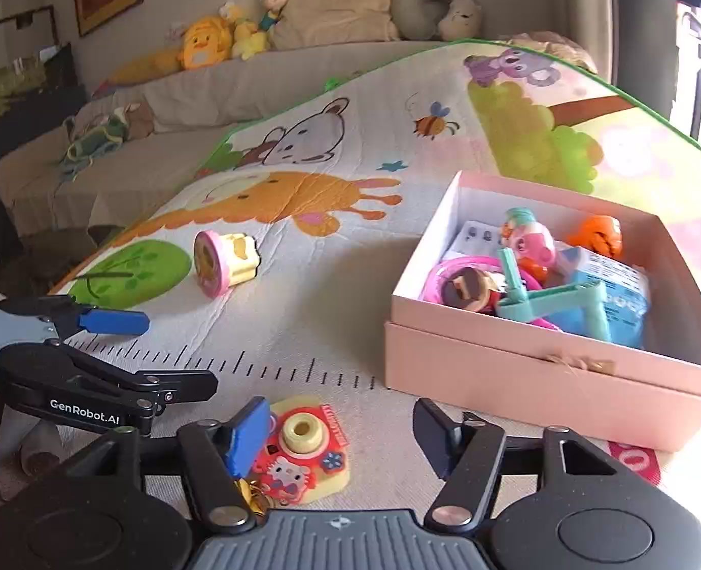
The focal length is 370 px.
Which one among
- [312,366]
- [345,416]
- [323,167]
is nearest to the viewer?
[345,416]

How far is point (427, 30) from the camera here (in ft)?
3.401

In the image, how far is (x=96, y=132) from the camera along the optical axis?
1.309 meters

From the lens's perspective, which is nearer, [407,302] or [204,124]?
[407,302]

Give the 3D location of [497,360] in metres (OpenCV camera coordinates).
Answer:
(0.076, 0.038, 0.183)

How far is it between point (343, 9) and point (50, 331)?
1360mm

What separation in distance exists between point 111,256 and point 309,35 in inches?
43.80

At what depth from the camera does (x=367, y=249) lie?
1.163ft

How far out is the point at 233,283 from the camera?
31.3 cm

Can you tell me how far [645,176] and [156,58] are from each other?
6.210ft

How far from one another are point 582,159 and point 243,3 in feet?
5.154

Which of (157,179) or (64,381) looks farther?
(157,179)

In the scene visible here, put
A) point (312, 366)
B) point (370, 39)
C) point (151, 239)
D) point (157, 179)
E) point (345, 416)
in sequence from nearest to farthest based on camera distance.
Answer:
point (345, 416) → point (312, 366) → point (151, 239) → point (157, 179) → point (370, 39)

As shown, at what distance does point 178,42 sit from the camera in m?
1.454

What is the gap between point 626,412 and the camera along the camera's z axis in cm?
16.3

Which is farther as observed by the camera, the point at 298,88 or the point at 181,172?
the point at 298,88

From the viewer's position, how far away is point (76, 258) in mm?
1185

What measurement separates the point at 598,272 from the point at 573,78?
385 mm

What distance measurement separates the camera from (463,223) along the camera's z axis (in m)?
0.362

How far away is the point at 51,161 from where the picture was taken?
1.555m

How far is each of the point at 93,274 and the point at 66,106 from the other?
2.308 metres

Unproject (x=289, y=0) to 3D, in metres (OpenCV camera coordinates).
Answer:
(-0.227, -1.126, 1.168)

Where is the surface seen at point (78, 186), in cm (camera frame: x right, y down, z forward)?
(-98.0, -38.1, 108.6)
